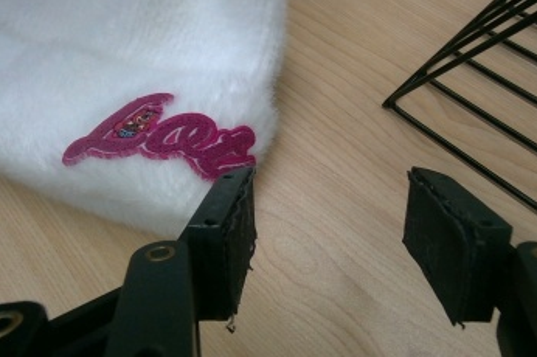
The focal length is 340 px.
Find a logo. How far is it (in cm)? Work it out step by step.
Pixel: (187, 137)
Endpoints: (95, 127), (253, 143)
Size in pixels = sqrt((253 - 95)^2 + (143 - 127)^2) = 159 px
Real size ≈ 7.0 cm
Distance from the camera = focal length * real size / size in pixels = 340 * 7.0 / 159 = 15.0 cm
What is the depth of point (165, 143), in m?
0.141
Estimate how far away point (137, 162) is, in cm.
13.9
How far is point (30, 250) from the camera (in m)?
0.168
